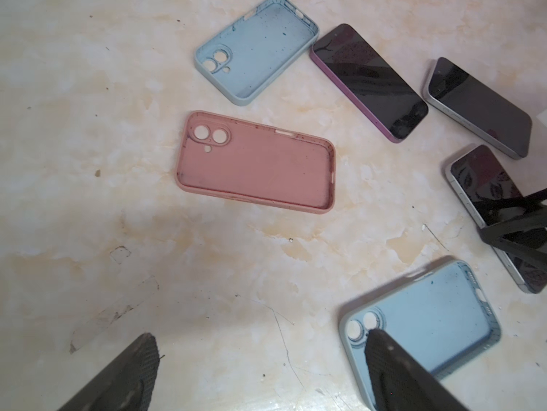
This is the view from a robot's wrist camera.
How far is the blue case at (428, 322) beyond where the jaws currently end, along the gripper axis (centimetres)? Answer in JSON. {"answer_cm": 9.3}
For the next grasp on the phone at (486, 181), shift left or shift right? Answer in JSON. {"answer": "right"}
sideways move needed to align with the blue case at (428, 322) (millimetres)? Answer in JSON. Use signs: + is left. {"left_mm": -155}
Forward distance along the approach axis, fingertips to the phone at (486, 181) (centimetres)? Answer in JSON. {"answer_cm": 19.1}
